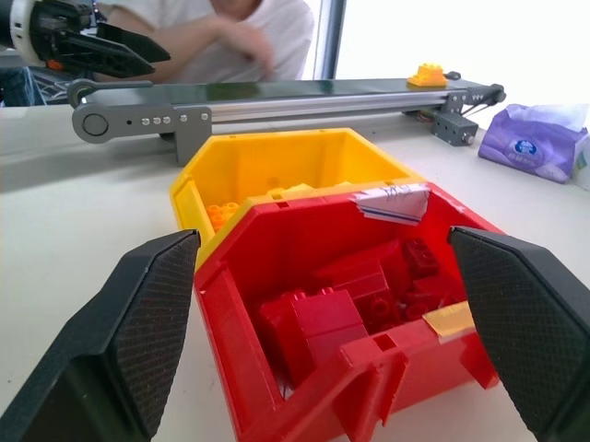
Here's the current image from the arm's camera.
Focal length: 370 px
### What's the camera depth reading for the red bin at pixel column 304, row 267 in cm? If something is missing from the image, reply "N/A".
Approximately 23.2 centimetres.

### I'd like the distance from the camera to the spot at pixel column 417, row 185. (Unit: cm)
Approximately 25.1 centimetres.

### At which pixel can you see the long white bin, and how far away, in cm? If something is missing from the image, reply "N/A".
N/A

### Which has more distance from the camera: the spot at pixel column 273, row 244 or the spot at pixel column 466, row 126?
The spot at pixel column 466, row 126.

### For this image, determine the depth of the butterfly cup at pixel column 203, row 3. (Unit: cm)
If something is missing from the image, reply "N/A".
N/A

